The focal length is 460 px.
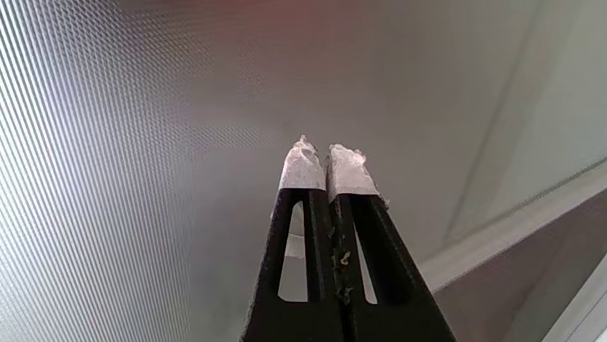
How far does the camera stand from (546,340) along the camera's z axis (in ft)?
2.07

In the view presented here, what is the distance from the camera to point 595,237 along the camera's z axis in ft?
1.65

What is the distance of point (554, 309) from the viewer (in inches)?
23.19

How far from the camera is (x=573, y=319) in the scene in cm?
59.0
